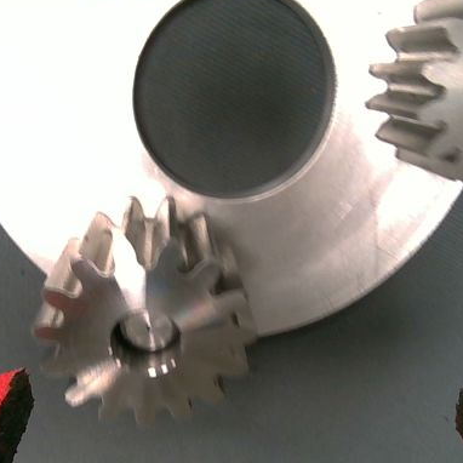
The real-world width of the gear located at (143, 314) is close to 1.7 in.
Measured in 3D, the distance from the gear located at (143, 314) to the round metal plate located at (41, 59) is 2.5 in.
